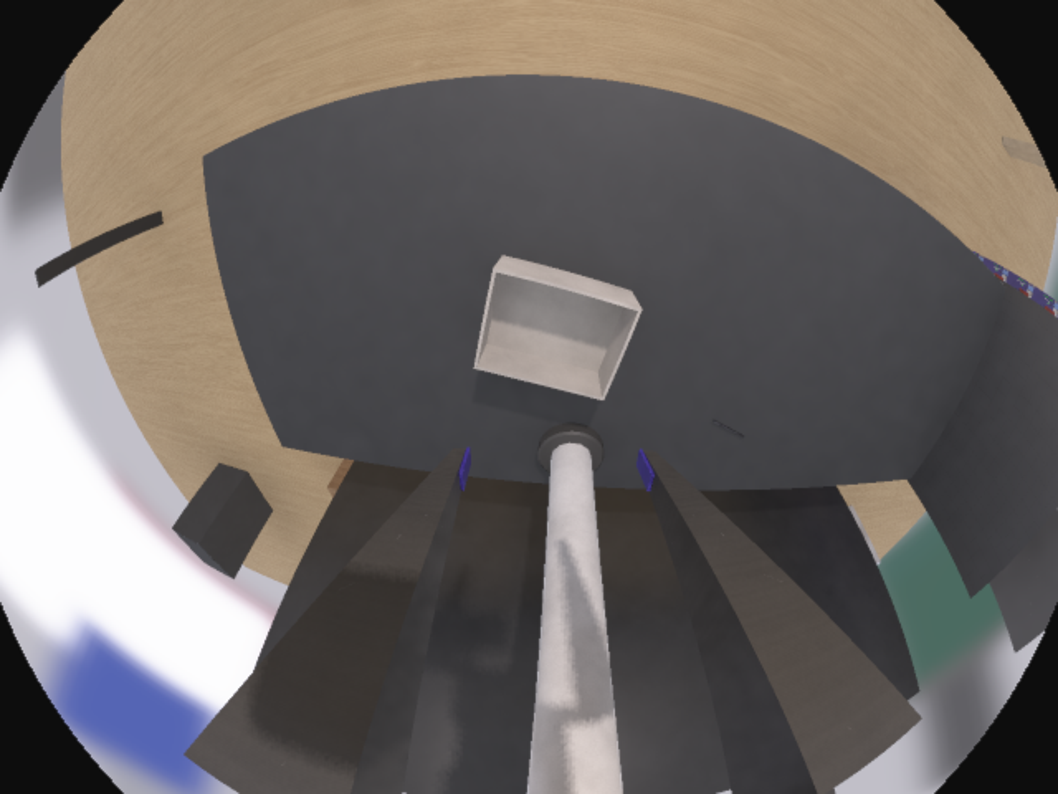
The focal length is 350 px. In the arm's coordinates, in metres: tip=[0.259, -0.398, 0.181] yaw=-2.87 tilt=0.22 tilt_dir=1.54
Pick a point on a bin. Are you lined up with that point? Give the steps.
Bin: at (554, 328)
Where the gripper would land: (559, 287)
Offset right in the image: about -0.003 m
Offset up in the image: about -0.063 m
Image right, in the arm's axes = (cos(yaw), sin(yaw)) = (cos(-2.87), sin(-2.87)) = (-0.963, -0.268)
Image up, in the arm's axes = (-sin(yaw), cos(yaw)) = (0.268, -0.963)
Move = offset right * image right + offset up * image up = -0.003 * (-0.963, -0.268) + (-0.063) * (0.268, -0.963) = (-0.014, 0.061) m
Target = tip + move = (0.259, -0.398) + (-0.014, 0.061) = (0.245, -0.337) m
Length of the move = sqrt((-0.014)^2 + 0.061^2) = 0.063 m
Lined up (within 0.02 m)? 0.063 >= 0.02, so no
